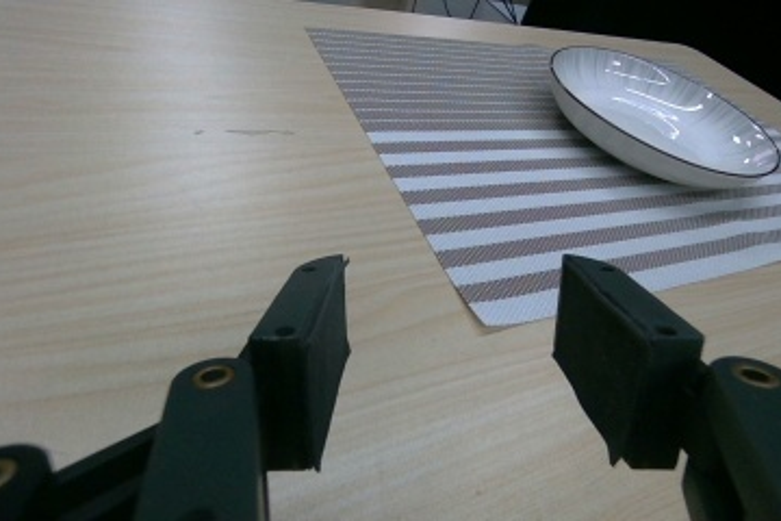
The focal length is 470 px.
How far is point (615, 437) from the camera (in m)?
0.079
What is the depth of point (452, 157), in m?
0.292
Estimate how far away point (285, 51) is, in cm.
33.7
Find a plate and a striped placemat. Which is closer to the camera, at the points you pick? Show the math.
Plate: pixel (654, 118), depth ~ 40.7 cm
Striped placemat: pixel (519, 198), depth ~ 27.9 cm
Comparison: 27.9 < 40.7
Closer: striped placemat
